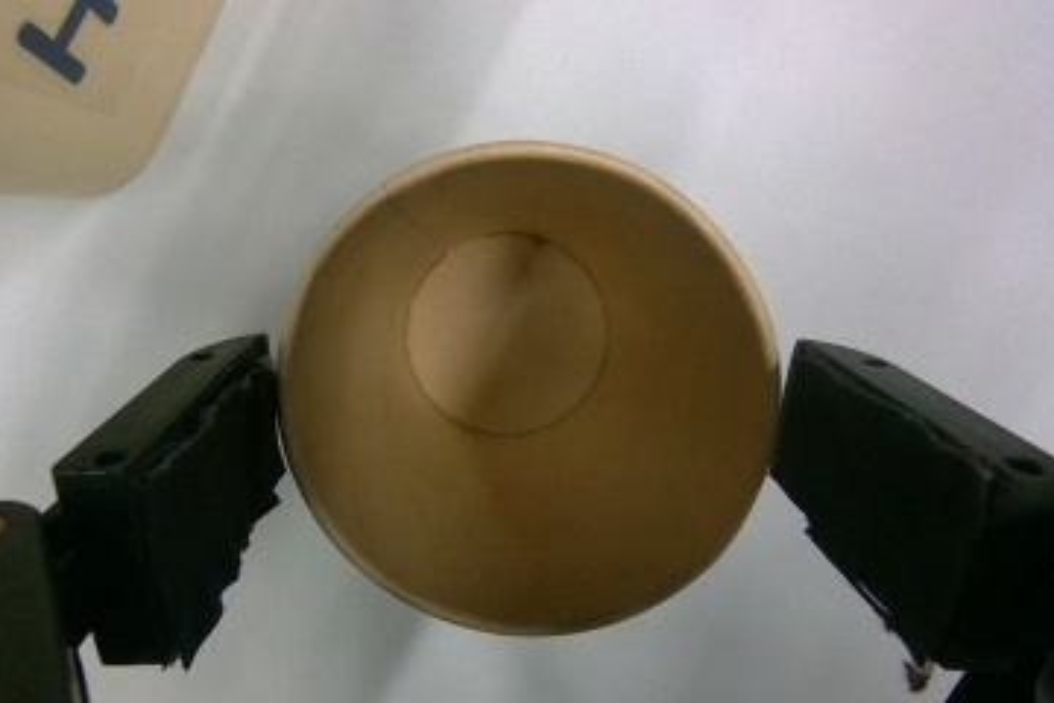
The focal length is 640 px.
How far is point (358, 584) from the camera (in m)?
0.185
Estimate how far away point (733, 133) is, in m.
0.163
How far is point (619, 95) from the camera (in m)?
0.161
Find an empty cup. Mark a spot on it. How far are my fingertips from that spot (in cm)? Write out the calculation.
Where the fingertips would meet: at (522, 394), depth: about 11.4 cm
Empty cup: at (528, 388), depth: about 16.8 cm
Forward = object depth - fingertip depth = 16.8 - 11.4 = 5.4 cm
Right of the fingertips: about 0.6 cm
Down from the fingertips: about 0.2 cm
Straight-line distance = sqrt(forward^2 + right^2 + down^2) = sqrt(5.4^2 + 0.6^2 + 0.2^2) = 5.4 cm
